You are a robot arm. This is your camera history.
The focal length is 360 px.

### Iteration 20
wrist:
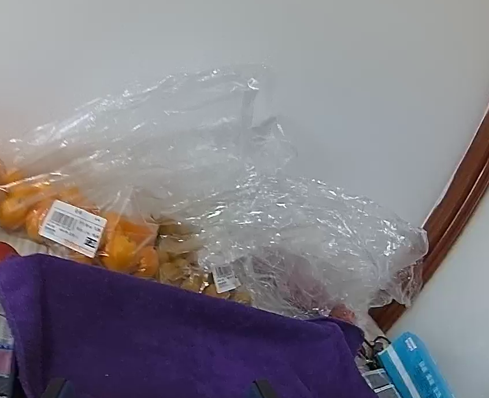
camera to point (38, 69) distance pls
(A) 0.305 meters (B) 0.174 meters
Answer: (A) 0.305 meters
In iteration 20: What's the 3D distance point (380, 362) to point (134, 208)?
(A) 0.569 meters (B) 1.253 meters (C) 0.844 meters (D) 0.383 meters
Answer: (D) 0.383 meters

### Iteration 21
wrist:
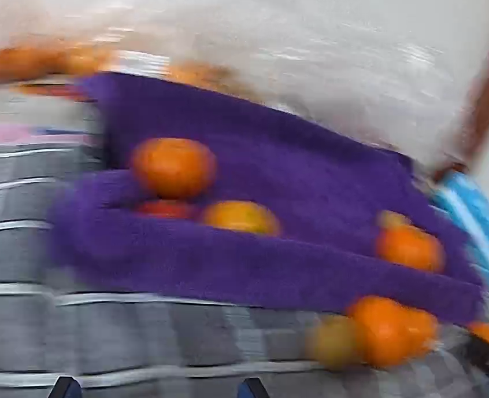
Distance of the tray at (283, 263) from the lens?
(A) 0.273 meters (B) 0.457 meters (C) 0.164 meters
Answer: (C) 0.164 meters
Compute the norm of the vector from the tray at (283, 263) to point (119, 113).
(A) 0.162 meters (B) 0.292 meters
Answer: (A) 0.162 meters
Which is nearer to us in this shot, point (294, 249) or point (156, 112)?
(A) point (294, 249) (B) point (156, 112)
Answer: (A) point (294, 249)
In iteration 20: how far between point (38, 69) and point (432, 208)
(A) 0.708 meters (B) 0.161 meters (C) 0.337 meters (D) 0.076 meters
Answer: (A) 0.708 meters
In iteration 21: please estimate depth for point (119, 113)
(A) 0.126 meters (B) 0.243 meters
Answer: (B) 0.243 meters
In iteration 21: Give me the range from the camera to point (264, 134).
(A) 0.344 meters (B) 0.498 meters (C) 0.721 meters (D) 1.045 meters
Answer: (A) 0.344 meters
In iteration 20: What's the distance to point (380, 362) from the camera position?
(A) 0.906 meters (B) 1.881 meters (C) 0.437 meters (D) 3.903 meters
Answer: (C) 0.437 meters
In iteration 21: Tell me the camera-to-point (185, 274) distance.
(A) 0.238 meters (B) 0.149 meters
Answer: (B) 0.149 meters
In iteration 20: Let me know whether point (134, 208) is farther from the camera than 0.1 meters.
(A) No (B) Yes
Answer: (B) Yes
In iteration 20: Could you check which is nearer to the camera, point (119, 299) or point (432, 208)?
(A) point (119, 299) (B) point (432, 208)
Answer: (A) point (119, 299)
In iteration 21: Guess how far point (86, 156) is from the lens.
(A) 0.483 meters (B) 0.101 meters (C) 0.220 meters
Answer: (C) 0.220 meters
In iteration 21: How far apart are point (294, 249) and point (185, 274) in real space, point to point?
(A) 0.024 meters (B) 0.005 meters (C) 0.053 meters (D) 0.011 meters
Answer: (C) 0.053 meters
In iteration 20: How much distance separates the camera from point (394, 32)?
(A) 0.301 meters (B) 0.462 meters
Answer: (B) 0.462 meters
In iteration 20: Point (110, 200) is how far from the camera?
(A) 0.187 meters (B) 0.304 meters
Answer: (B) 0.304 meters
